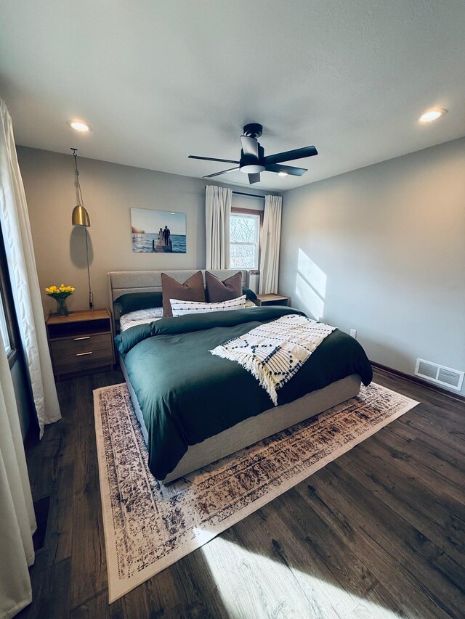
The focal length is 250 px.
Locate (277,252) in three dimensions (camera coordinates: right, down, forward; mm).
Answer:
(850, -1091, 4789)

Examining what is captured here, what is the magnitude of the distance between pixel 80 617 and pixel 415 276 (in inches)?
148

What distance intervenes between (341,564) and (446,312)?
263 centimetres

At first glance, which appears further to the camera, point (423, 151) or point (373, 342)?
point (373, 342)

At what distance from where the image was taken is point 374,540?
1360 millimetres

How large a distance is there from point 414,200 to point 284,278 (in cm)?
233

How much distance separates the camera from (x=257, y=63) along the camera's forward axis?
1.54 m

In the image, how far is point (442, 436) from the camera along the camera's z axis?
84.8 inches

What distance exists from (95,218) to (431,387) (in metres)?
4.59

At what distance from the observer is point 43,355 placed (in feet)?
7.01

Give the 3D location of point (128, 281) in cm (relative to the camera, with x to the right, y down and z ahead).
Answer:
(-144, -38, 347)

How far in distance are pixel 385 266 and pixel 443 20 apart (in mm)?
2346

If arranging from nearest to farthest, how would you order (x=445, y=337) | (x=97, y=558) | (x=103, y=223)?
1. (x=97, y=558)
2. (x=445, y=337)
3. (x=103, y=223)

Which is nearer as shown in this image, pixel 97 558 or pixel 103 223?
pixel 97 558

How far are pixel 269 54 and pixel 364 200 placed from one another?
245cm

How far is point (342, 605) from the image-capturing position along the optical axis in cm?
111

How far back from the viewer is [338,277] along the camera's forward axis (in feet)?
12.5

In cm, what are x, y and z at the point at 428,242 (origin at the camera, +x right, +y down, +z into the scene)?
(219, -76, 282)

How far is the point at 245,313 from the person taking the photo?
113 inches

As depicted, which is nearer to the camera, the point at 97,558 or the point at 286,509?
the point at 97,558

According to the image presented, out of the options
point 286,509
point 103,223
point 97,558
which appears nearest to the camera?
point 97,558

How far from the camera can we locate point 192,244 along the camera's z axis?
404 cm

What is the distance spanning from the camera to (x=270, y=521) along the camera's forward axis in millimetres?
1446
